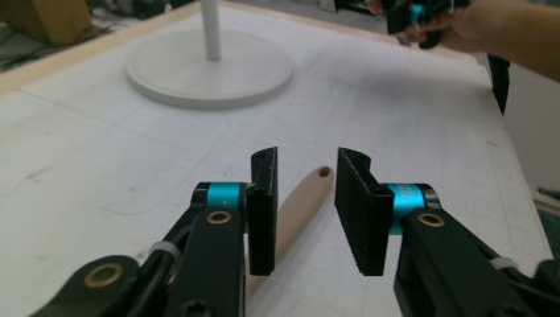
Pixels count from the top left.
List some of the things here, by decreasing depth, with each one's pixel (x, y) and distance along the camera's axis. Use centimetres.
1. white round stand: [176, 69]; 34.1 cm
2. wooden spoon handle: [305, 201]; 20.9 cm

